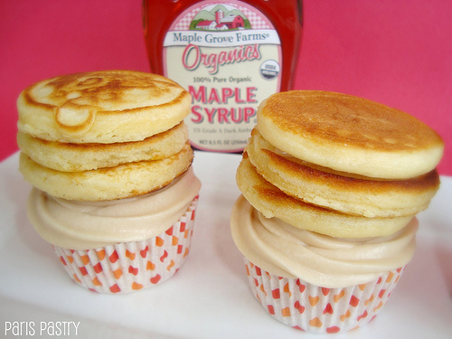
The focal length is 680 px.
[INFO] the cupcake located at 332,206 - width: 77 mm
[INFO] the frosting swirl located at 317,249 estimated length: 75 mm
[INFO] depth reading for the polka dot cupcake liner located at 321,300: 298 mm
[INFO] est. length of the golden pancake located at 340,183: 72 mm
